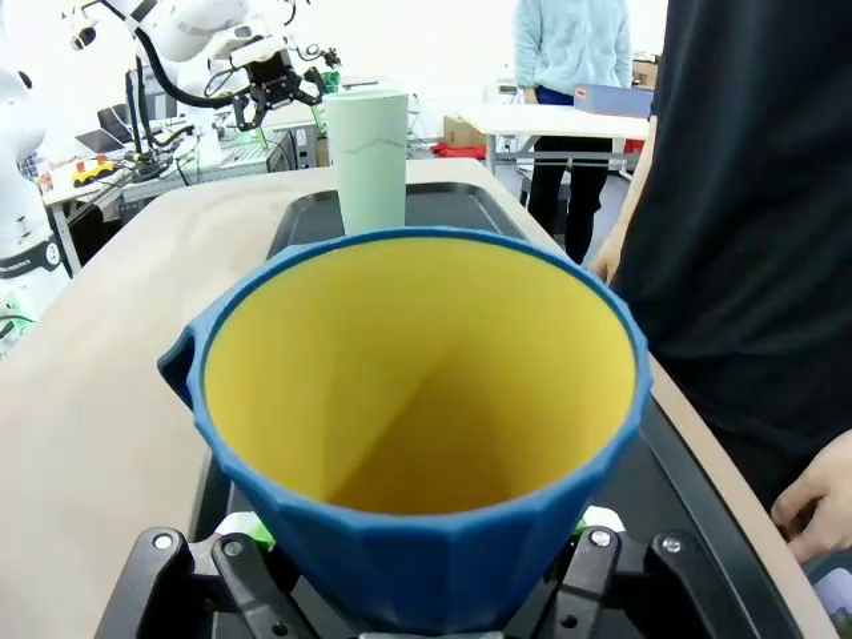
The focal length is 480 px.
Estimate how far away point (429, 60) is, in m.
4.189
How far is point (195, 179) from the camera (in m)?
1.528
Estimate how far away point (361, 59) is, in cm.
391.4
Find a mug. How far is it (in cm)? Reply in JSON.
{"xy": [413, 398], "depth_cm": 13.5}
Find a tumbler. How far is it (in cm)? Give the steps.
Position in the image: (368, 157)
Endpoints: (331, 164), (407, 156)
Apparent size = √((407 − 331)² + (164 − 156)²) = 76 px
Real size ≈ 7.7 cm
Depth = focal length × real size / apparent size = 480 × 7.7 / 76 = 48.6 cm
